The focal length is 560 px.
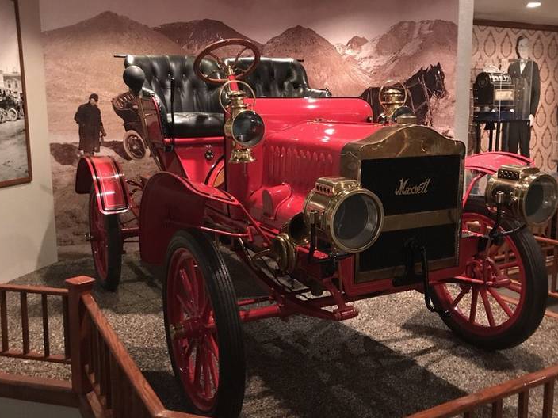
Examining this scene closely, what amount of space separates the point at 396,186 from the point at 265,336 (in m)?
1.32

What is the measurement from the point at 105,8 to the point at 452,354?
372 centimetres

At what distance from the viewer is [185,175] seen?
3224mm

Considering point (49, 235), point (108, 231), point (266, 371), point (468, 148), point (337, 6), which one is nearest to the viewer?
point (266, 371)

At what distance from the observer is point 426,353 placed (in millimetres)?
2863

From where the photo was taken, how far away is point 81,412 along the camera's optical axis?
8.03 ft

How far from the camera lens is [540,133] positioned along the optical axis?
8.39 m

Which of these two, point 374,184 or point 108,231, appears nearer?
point 374,184

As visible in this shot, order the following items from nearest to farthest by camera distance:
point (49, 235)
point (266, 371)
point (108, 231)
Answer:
point (266, 371), point (108, 231), point (49, 235)

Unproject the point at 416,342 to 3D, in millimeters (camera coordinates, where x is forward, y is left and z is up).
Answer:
(2993, -732, -711)

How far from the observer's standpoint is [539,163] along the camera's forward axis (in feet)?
27.9

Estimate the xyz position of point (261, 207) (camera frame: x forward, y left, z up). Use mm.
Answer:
(2647, 85, 6)

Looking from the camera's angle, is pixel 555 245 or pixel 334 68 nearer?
pixel 555 245

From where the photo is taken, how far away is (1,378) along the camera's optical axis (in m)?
2.65

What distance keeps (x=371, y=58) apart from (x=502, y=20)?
317 cm

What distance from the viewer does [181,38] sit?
16.1 ft

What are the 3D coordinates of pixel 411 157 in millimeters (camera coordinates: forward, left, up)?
(2167, -512, 197)

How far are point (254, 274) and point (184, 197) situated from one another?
0.50m

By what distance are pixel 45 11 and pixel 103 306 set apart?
2356 millimetres

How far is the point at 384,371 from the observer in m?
2.67

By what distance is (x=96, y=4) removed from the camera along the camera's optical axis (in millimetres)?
4503

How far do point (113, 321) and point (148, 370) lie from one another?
0.69 m
